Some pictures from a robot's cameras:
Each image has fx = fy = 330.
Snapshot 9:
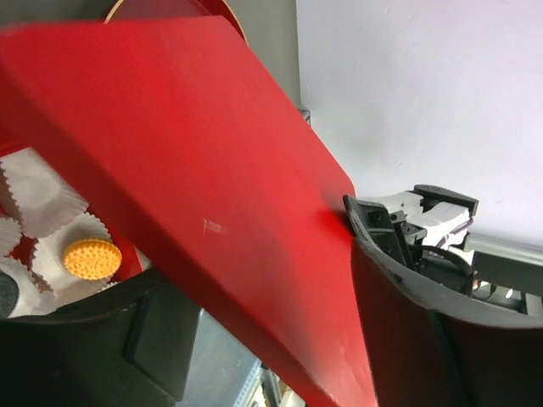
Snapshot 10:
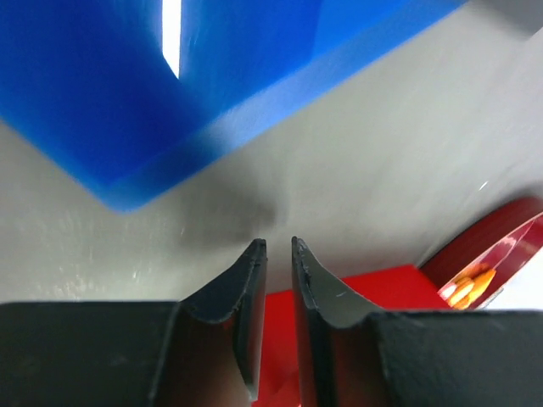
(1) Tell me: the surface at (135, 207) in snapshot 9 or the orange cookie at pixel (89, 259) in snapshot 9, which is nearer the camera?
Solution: The surface at (135, 207) in snapshot 9.
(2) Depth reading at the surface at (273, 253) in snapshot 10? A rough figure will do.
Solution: That's 171 mm.
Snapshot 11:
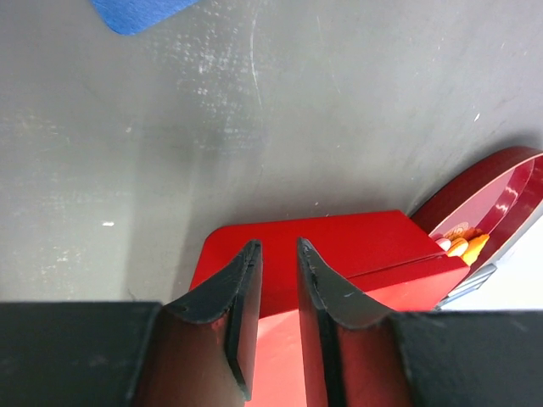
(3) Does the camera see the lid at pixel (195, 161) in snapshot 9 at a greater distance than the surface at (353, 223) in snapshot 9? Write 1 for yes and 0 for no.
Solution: 0
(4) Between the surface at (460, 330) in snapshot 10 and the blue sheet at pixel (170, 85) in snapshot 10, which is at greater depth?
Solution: The blue sheet at pixel (170, 85) in snapshot 10 is deeper.
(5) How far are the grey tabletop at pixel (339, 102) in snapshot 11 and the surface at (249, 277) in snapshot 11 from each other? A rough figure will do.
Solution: About 118 mm.
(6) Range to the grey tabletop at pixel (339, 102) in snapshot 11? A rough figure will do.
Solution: 178 mm.
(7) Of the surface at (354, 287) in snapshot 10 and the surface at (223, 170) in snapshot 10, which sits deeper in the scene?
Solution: The surface at (354, 287) in snapshot 10 is farther.
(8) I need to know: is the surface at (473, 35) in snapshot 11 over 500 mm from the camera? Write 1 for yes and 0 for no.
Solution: 0
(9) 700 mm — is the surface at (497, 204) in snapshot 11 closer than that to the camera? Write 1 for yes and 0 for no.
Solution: 1
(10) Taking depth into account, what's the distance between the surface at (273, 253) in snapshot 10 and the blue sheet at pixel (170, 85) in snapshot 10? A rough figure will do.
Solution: Estimated: 104 mm.
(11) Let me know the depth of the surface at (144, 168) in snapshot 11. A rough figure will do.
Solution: Roughly 144 mm from the viewpoint.
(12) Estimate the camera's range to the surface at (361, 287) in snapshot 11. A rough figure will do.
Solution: 188 mm from the camera.
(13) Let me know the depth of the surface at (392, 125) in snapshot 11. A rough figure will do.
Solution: 214 mm or so.
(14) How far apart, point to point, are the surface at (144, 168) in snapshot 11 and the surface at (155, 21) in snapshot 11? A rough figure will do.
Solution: Approximately 59 mm.
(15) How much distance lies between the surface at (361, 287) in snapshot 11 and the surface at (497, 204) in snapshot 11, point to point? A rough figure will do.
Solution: Estimated: 378 mm.
